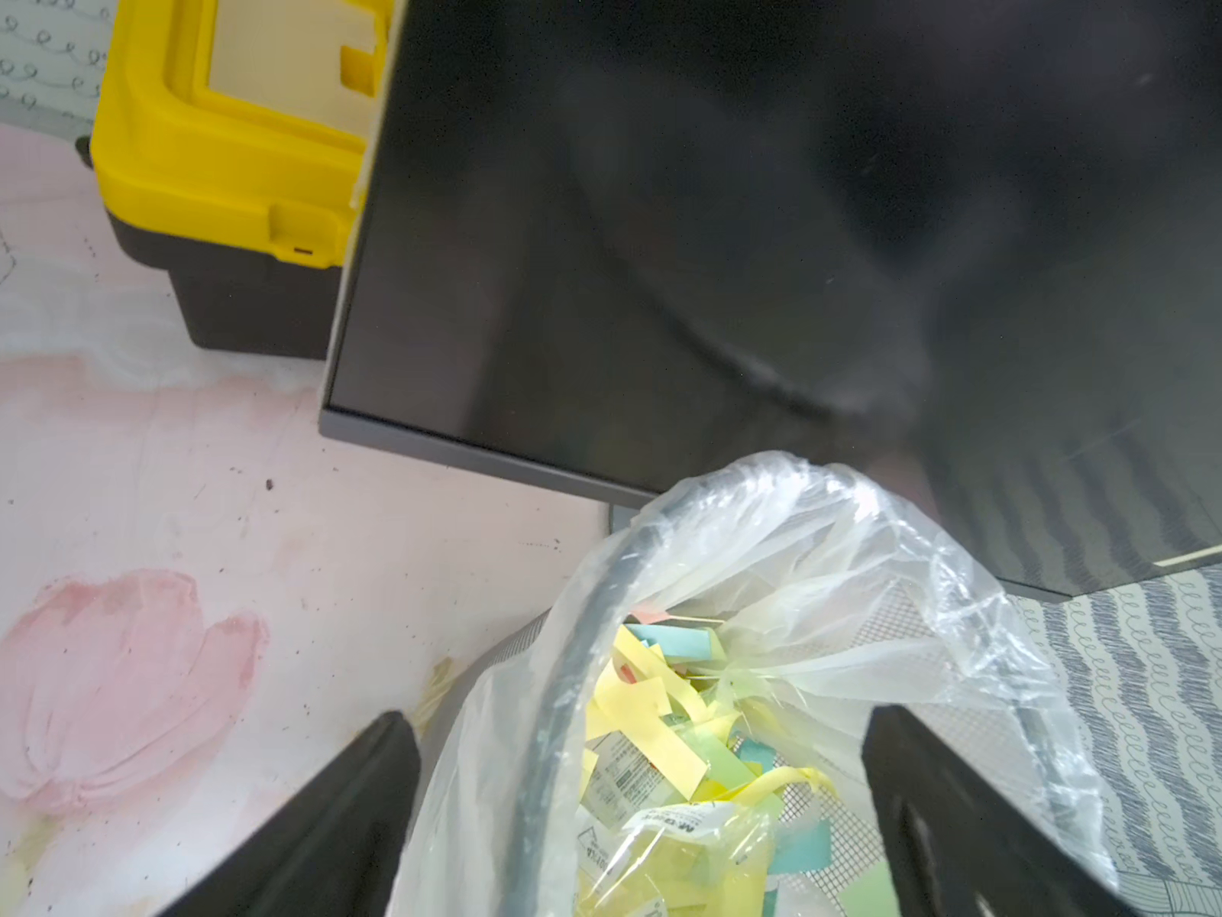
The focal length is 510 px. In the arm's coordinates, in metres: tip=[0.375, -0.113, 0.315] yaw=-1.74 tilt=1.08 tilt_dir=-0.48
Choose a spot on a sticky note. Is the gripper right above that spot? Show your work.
Sticky note: at (802, 848)
Where the gripper would land: (579, 744)
Offset right in the image ≈ 0.189 m
Offset up in the image ≈ -0.040 m
Image right, in the arm's axes = (cos(yaw), sin(yaw)) = (cos(-1.74), sin(-1.74)) = (-0.168, -0.986)
Image up, in the arm's axes = (-sin(yaw), cos(yaw)) = (0.986, -0.168)
Move = offset right * image right + offset up * image up = 0.189 * (-0.168, -0.986) + (-0.040) * (0.986, -0.168) = (-0.071, -0.180) m
Goal = tip + move = (0.375, -0.113) + (-0.071, -0.180) = (0.304, -0.293) m
Distance to move = sqrt((-0.071)^2 + (-0.180)^2) = 0.193 m
Lined up (within 0.02 m)? 0.193 >= 0.02, so no
